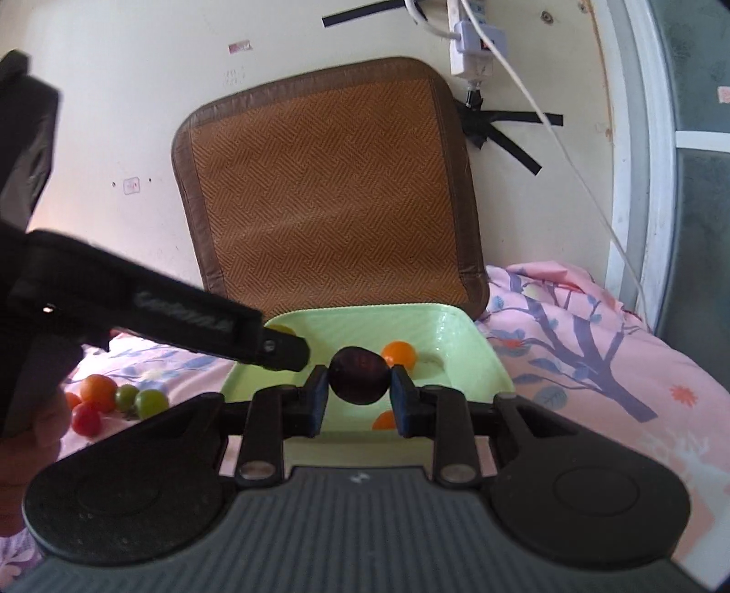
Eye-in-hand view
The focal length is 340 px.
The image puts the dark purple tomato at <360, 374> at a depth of 133 mm.
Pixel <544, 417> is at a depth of 72 mm.
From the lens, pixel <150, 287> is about 85 mm away.
